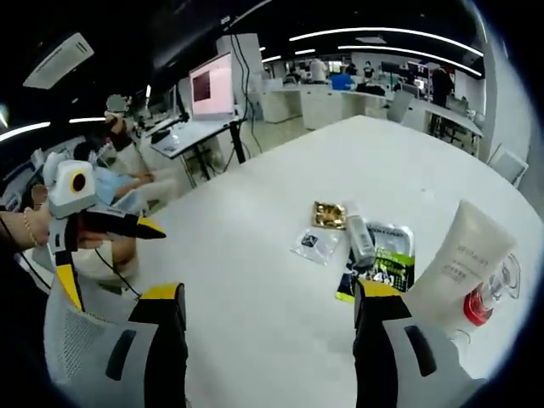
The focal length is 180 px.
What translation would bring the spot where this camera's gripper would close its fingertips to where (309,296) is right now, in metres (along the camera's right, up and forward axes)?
(0.044, -0.069, 0.091)

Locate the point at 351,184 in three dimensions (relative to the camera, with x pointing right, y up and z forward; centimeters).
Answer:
(19.3, 5.0, 38.9)

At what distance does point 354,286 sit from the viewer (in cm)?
21.2

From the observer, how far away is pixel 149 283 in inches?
10.48

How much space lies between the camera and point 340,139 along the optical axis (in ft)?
1.972

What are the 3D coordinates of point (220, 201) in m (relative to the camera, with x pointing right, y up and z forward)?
(-0.117, 0.008, 0.427)

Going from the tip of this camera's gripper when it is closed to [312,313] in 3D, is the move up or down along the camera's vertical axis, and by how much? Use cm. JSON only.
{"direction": "down", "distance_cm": 8.5}

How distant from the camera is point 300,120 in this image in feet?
11.221

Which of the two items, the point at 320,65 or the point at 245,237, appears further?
the point at 320,65

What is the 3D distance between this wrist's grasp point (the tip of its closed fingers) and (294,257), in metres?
0.152

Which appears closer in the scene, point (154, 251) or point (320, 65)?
point (154, 251)

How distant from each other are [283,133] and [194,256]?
290.8 cm

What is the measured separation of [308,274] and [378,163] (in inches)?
15.35

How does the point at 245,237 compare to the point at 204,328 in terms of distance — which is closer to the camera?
the point at 204,328

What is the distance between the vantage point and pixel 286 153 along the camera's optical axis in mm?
573

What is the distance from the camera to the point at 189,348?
0.566 ft

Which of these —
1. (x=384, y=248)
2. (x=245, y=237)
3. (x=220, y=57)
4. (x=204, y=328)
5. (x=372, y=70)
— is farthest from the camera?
(x=372, y=70)

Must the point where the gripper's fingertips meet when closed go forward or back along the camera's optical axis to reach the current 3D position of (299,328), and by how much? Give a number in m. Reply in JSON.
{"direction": "forward", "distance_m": 0.058}

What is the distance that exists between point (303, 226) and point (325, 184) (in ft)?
0.467

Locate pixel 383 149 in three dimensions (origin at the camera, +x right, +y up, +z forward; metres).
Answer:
(0.394, 0.192, 0.506)

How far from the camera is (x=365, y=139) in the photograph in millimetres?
580

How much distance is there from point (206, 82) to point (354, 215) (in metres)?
0.676

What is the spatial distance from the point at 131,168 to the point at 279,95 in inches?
120.03

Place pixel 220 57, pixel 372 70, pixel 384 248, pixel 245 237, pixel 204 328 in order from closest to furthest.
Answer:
pixel 204 328 < pixel 384 248 < pixel 245 237 < pixel 220 57 < pixel 372 70

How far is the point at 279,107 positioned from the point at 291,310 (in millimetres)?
3788

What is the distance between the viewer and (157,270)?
0.950 ft

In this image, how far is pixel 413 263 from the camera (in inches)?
8.05
